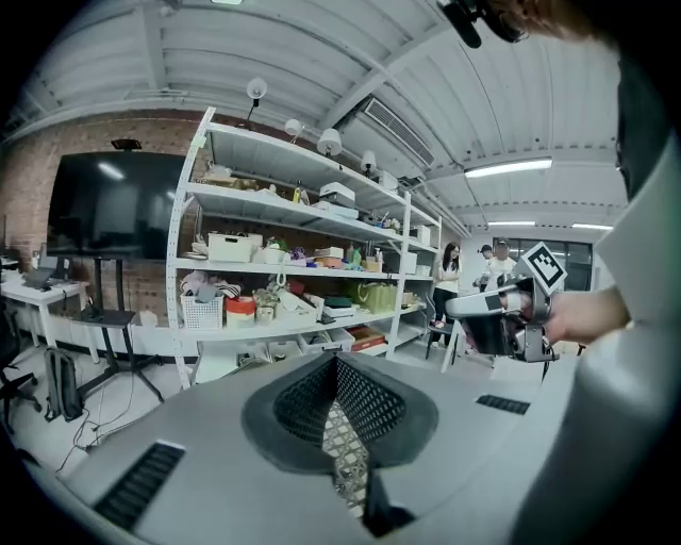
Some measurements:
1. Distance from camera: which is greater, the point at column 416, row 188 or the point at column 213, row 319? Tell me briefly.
The point at column 416, row 188 is more distant.
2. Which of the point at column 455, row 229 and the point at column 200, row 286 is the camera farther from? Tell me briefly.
The point at column 455, row 229 is further away.
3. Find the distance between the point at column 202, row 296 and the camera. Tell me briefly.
Estimated at 0.72 m.
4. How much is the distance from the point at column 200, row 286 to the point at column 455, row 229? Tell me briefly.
About 5.68 m apart.
